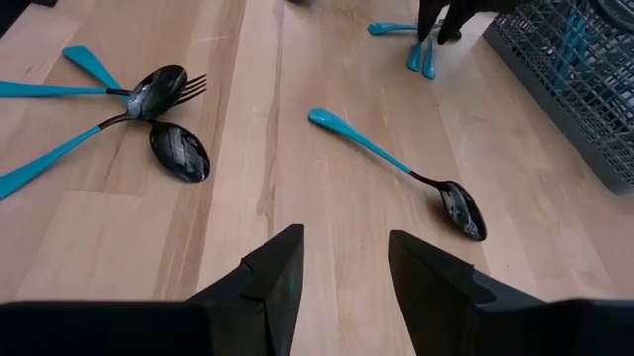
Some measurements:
Is pixel (262, 142) nearer to the point the photo was taken from than pixel (40, 256)? Answer: Nope.
Is pixel (345, 53) nearer to the point the photo was taken from than pixel (390, 151)? Answer: Nope.
Is pixel (92, 33) nearer to the point the photo was taken from than pixel (231, 224)? Answer: Nope.
Checking: how far is pixel (222, 215) from my camera right now? Answer: 23.3 cm.
